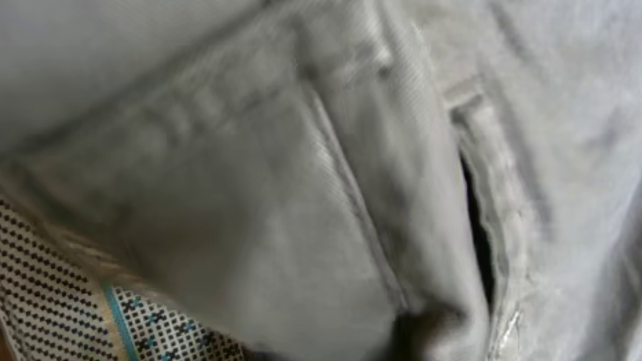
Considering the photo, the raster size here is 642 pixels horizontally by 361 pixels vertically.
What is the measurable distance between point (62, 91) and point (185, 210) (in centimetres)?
3.5

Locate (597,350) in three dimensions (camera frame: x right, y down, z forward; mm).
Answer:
(115, 71, 175)

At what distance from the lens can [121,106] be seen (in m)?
0.103

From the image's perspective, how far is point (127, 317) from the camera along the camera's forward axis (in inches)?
4.12

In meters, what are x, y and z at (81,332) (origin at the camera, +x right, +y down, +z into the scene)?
(-0.054, 0.035, 0.102)

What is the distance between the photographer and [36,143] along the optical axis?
0.318ft

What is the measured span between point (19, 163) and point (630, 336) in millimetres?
222

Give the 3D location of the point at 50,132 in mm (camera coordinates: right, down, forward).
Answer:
(-57, -10, 98)

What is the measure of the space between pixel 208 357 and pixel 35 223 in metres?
0.051

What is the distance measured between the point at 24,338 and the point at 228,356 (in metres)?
0.045

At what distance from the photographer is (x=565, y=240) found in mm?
164

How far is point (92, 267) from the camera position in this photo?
10.1 cm

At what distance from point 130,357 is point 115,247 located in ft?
0.090

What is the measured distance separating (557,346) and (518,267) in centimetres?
4.1

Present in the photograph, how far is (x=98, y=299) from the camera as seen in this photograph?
0.335ft

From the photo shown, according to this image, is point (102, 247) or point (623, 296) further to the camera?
point (623, 296)

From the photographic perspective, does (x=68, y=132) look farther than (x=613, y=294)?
No

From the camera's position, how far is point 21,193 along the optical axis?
0.316 ft

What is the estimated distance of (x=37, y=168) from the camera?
0.097m

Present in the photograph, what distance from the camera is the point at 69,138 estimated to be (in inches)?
3.90

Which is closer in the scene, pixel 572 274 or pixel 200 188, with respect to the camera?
pixel 200 188
